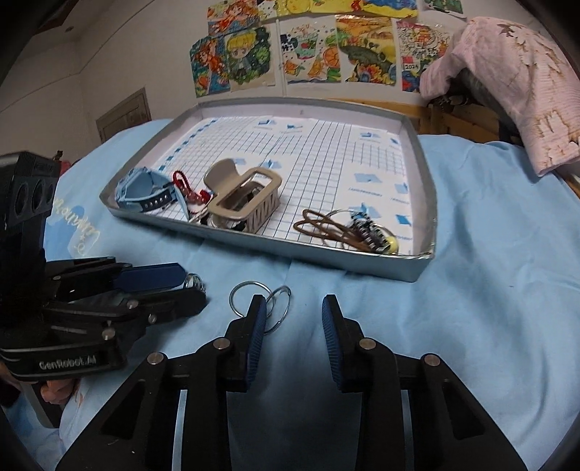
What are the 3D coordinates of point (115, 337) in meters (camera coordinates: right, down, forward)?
(-0.079, 0.042, 0.069)

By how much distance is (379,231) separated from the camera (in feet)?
0.452

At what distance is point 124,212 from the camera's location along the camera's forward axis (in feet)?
0.601

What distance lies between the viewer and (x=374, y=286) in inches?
5.27

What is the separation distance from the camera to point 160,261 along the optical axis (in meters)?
0.167

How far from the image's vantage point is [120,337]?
7.3cm

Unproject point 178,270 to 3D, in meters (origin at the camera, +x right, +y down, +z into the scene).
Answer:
(-0.082, 0.019, 0.146)

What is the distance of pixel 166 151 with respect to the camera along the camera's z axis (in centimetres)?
27.6

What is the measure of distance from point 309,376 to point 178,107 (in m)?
1.532

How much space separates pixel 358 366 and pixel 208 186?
15.4 centimetres

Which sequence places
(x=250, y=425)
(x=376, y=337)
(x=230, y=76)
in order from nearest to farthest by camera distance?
(x=250, y=425) → (x=376, y=337) → (x=230, y=76)

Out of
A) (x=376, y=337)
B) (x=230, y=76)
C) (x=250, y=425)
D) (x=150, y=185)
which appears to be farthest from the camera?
(x=230, y=76)

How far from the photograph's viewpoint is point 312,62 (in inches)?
30.17

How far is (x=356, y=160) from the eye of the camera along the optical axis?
223 millimetres

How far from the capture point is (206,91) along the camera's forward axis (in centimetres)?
97.6

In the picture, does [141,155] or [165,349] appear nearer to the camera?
[165,349]

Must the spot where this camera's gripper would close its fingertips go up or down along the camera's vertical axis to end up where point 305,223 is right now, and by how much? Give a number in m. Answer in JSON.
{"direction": "up", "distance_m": 0.053}

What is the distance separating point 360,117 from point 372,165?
113mm

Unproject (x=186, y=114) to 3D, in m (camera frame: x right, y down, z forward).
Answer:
(-0.183, -0.224, 0.305)

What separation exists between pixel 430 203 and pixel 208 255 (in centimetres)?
18.0

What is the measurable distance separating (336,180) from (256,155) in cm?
10.0

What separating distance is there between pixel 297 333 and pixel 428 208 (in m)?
0.133

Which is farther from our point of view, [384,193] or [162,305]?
[384,193]

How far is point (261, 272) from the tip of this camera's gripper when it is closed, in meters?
0.036

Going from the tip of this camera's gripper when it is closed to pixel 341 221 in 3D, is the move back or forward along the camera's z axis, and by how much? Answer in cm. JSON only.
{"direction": "forward", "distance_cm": 4.4}

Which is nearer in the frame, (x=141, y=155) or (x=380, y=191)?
(x=380, y=191)

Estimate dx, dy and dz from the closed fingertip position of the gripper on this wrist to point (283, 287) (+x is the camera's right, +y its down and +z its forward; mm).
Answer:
(-7, -9, 10)
